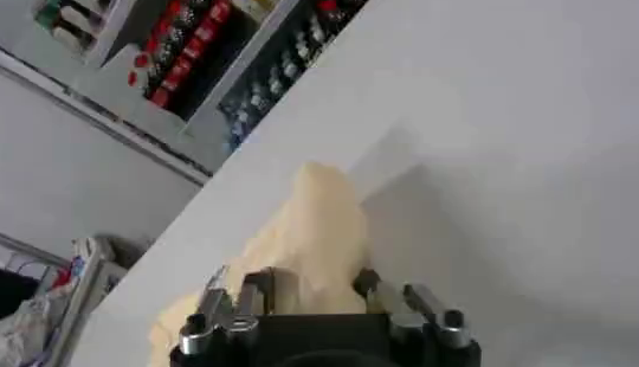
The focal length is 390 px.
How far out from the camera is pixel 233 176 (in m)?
0.48

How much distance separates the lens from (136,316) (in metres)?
0.51

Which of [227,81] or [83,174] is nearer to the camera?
[227,81]

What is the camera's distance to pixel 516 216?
0.17m

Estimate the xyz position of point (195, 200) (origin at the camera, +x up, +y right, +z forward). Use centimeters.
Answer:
(-2.5, -17.7, 55.4)

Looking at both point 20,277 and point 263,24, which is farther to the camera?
point 20,277

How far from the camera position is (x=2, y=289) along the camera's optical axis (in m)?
1.26

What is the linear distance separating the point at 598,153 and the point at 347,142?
176 mm

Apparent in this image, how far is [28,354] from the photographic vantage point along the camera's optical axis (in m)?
0.92

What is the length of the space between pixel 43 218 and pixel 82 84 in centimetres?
170.7

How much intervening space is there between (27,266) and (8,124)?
4.216 ft

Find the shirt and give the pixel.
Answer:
(316,229)

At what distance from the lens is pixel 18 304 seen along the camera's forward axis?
1264 millimetres

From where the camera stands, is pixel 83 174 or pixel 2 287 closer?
pixel 2 287

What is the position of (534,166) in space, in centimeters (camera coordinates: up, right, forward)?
(0.7, 9.4, 17.5)

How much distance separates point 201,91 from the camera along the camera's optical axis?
4.274ft

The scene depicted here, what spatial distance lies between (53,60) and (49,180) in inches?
54.20

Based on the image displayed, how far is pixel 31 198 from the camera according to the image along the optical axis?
91.10 inches
